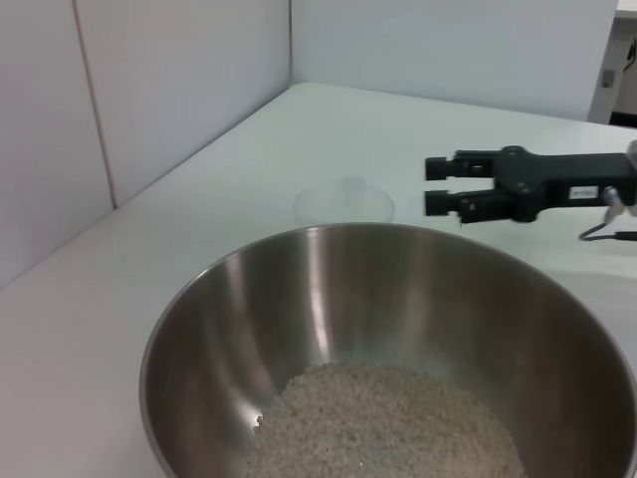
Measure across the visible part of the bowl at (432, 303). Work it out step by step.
True span: about 21.8 cm
Opposite edges: (145, 351), (618, 351)
Span in the image = 618 - 145 = 473 px
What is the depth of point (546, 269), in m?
0.483
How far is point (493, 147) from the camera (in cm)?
67.3
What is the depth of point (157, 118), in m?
0.587
